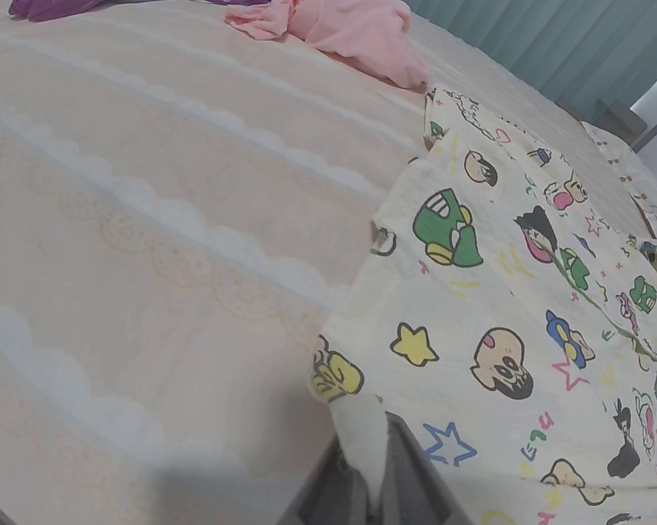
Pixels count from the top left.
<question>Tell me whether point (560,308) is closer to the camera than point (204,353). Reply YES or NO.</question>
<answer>NO</answer>
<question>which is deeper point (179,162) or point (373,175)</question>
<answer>point (373,175)</answer>
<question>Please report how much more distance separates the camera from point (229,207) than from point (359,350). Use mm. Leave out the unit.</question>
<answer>21</answer>
